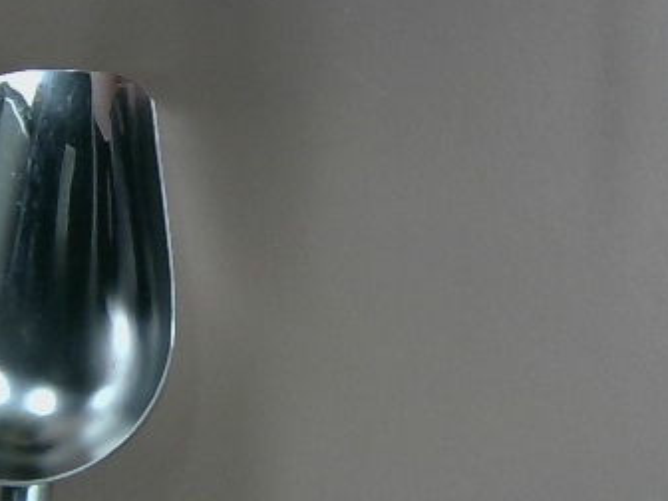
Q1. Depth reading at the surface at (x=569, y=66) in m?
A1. 0.341 m

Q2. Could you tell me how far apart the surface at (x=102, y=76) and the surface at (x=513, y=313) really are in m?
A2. 0.175 m

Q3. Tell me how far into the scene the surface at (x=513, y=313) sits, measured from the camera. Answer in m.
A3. 0.344 m

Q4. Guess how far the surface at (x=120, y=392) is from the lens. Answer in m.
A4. 0.328 m

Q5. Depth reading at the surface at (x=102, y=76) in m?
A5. 0.342 m

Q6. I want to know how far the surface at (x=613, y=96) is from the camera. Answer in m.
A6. 0.340 m

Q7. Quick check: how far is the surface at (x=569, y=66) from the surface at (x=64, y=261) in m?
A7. 0.197 m

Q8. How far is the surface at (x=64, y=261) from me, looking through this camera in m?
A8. 0.333 m

